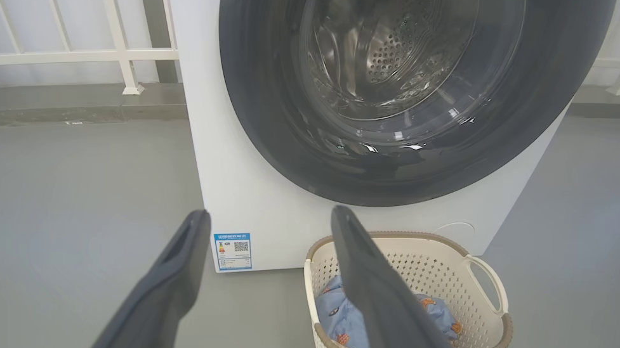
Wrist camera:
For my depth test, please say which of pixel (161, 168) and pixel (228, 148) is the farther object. pixel (161, 168)
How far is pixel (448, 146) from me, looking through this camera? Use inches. around 19.4 inches
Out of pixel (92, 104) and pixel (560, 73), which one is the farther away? pixel (92, 104)
